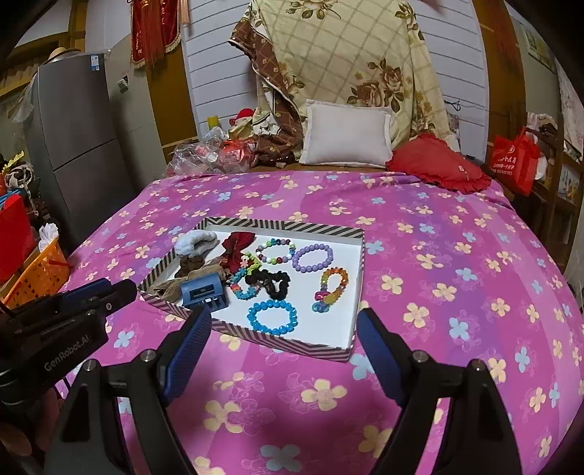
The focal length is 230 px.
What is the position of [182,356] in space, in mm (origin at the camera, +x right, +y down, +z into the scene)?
(-41, 44, 79)

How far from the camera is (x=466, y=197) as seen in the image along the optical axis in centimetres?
49.1

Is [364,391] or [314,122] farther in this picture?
[314,122]

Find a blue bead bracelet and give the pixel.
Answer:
[272,316]

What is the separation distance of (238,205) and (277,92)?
25.81 inches

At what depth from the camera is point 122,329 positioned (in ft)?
0.937

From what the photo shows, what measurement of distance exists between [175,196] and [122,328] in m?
0.552

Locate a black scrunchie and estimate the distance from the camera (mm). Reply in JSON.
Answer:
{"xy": [268, 281], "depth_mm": 311}

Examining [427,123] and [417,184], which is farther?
[427,123]

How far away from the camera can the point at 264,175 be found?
0.765 meters

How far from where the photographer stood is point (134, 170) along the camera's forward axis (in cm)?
149.1

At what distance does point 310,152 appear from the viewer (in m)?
0.909

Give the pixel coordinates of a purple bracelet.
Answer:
(314, 258)

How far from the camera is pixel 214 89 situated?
101.6 cm

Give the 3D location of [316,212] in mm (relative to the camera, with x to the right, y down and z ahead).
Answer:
(80, -87, 503)

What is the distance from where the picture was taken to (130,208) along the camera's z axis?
69.3 centimetres

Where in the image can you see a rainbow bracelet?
(330, 289)

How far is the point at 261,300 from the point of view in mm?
313

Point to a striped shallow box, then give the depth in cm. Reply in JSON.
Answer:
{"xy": [360, 278], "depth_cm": 29.2}

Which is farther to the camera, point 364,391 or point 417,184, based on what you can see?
point 417,184

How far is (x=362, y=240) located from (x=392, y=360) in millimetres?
291

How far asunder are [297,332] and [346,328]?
0.202 ft
